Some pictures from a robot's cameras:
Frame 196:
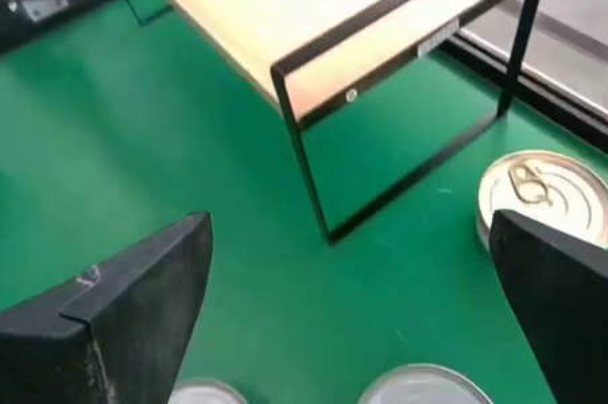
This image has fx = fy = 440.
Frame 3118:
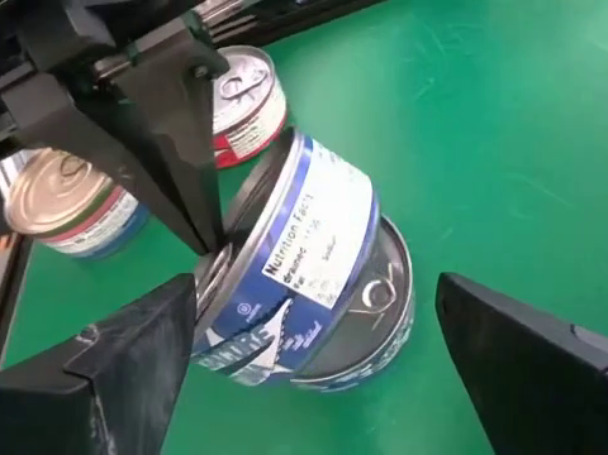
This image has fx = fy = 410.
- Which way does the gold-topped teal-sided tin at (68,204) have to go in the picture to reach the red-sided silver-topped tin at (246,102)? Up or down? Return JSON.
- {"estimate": "up"}
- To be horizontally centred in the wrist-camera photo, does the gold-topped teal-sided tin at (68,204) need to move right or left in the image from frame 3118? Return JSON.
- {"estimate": "right"}
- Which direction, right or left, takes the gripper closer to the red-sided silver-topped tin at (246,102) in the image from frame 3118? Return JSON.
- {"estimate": "left"}
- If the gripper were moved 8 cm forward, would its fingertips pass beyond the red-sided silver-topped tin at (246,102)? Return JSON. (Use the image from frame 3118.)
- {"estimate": false}
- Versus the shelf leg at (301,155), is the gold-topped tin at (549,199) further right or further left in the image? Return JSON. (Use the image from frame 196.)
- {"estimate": "right"}
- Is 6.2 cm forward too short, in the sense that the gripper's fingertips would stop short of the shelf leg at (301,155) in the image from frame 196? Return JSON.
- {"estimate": true}
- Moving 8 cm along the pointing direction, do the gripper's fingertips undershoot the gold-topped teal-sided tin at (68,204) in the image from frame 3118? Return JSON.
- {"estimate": true}
